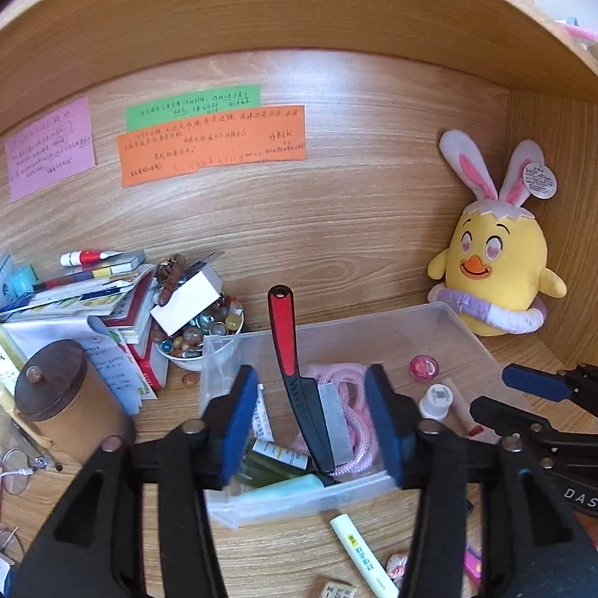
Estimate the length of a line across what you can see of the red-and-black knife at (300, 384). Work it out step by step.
Actual size ≈ 2.6 cm
Opposite edges: (285, 389), (315, 381)
Apparent size = √((315 − 285)² + (389 − 381)²) = 31 px
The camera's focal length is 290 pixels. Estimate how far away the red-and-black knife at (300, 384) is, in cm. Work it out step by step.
Depth = focal length × actual size ÷ apparent size = 290 × 2.6 ÷ 31 = 24.3 cm
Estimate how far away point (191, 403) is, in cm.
28.2
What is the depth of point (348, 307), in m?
0.421
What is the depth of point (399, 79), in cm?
25.3
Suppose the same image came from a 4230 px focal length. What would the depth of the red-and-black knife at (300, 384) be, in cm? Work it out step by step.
Depth = focal length × actual size ÷ apparent size = 4230 × 2.6 ÷ 31 = 354.8 cm
